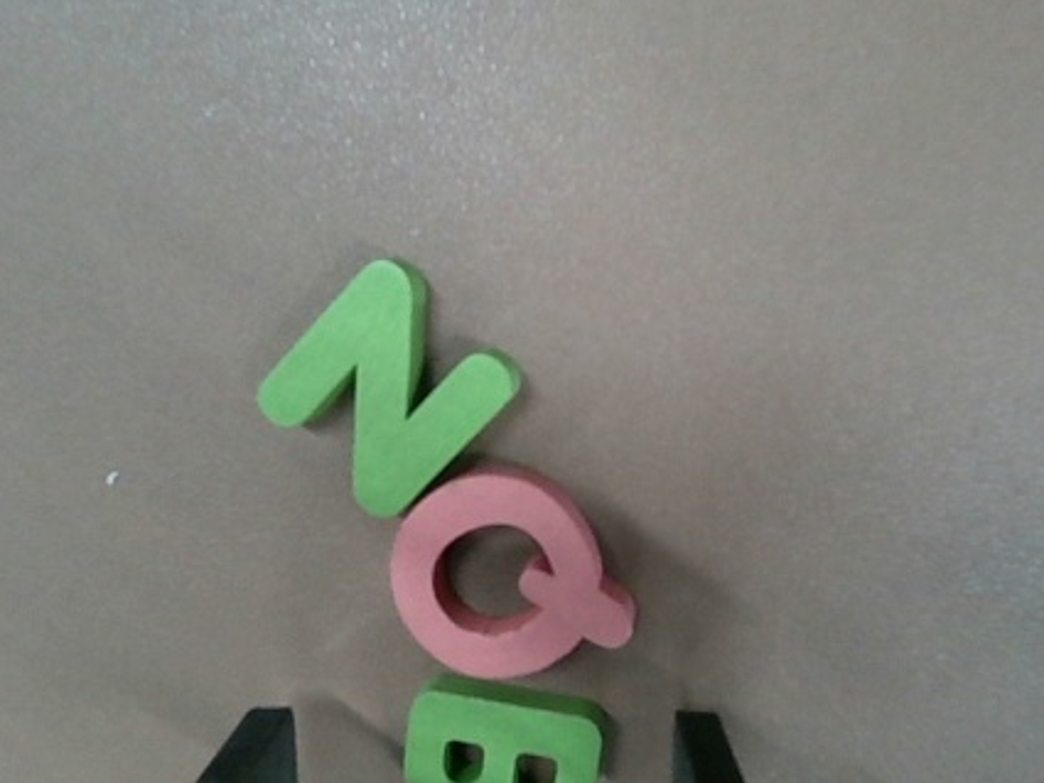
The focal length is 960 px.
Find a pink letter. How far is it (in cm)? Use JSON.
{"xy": [578, 602], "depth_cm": 14.7}
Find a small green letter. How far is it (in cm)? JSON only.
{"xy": [502, 754], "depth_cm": 15.2}
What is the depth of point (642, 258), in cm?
14.5
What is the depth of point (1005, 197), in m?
0.139
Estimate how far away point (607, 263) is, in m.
0.146
